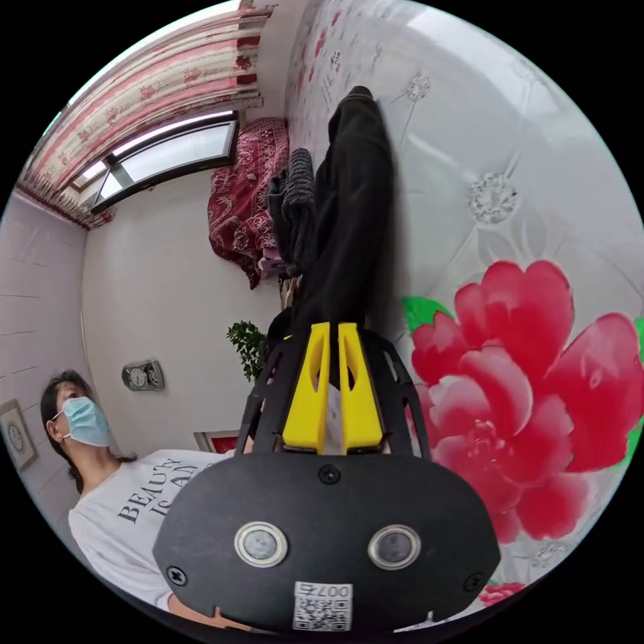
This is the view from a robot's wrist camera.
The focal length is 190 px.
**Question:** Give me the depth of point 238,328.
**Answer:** 1.131 m

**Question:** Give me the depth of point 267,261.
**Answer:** 1.206 m

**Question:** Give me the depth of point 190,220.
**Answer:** 1.387 m

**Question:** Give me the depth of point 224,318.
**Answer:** 1.552 m

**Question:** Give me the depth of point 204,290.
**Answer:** 1.496 m

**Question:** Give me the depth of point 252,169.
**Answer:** 1.003 m

